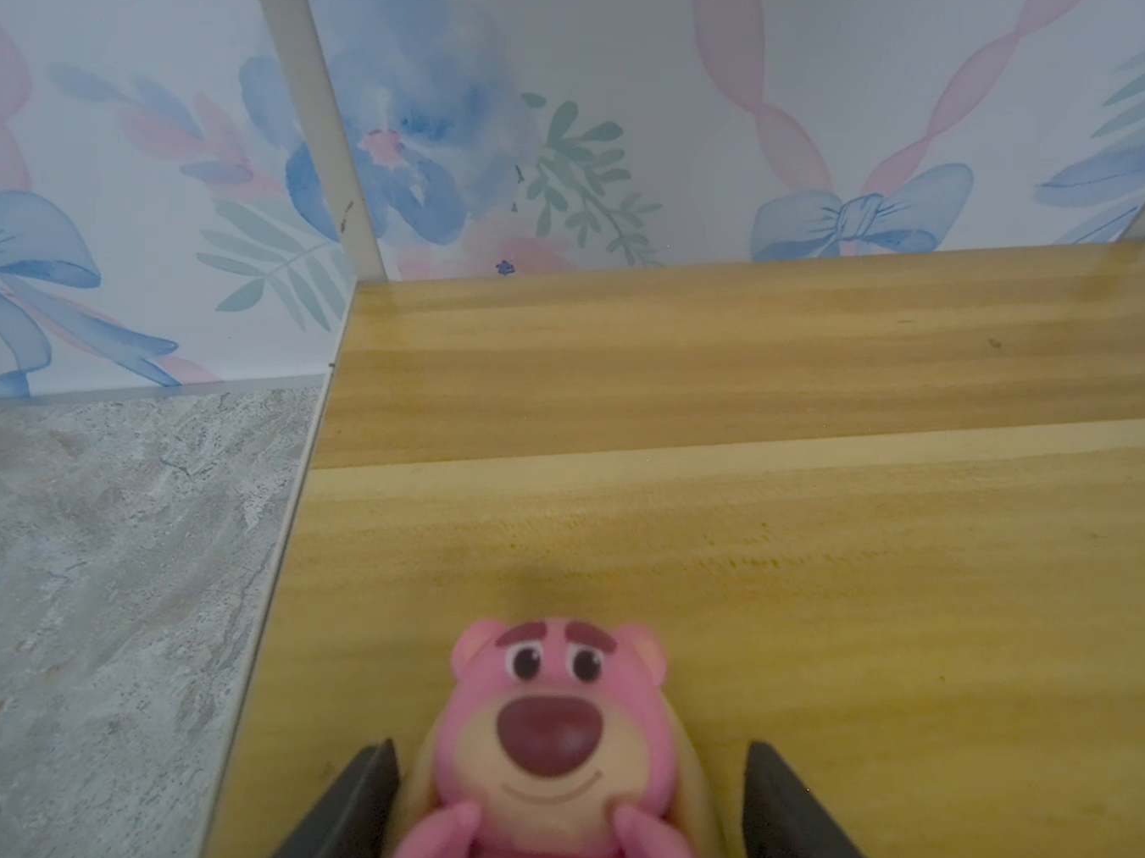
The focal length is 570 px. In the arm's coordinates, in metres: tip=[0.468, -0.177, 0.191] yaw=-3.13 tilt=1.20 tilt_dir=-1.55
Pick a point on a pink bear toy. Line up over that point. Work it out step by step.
Pink bear toy: at (541, 852)
Where the gripper would land: (569, 789)
Error right in the image ≈ -0.003 m
Error up in the image ≈ -0.014 m
Image right, in the arm's axes = (cos(yaw), sin(yaw)) = (cos(-3.13), sin(-3.13)) = (-1.000, -0.012)
Image up, in the arm's axes = (-sin(yaw), cos(yaw)) = (0.012, -1.000)
Move = error right × image right + error up × image up = -0.003 × (-1.000, -0.012) + (-0.014) × (0.012, -1.000) = (0.003, 0.014) m
Target = tip + move = (0.468, -0.177) + (0.003, 0.014) = (0.471, -0.163) m
Length of the move = √(0.003² + 0.014²) = 0.014 m
Lined up already (within 0.02 m)? 0.014 < 0.02, so yes
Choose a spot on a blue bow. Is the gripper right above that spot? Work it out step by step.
Blue bow: at (802, 224)
Where the gripper would land: (569, 789)
Error right in the image ≈ 0.157 m
Error up in the image ≈ 0.333 m
Image right, in the arm's axes = (cos(yaw), sin(yaw)) = (cos(-3.13), sin(-3.13)) = (-1.000, -0.012)
Image up, in the arm's axes = (-sin(yaw), cos(yaw)) = (0.012, -1.000)
Move = error right × image right + error up × image up = 0.157 × (-1.000, -0.012) + 0.333 × (0.012, -1.000) = (-0.153, -0.335) m
Target = tip + move = (0.468, -0.177) + (-0.153, -0.335) = (0.315, -0.512) m
Length of the move = √((-0.153)² + (-0.335)²) = 0.368 m
Lined up (within 0.02 m)? 0.368 ≥ 0.02, so no
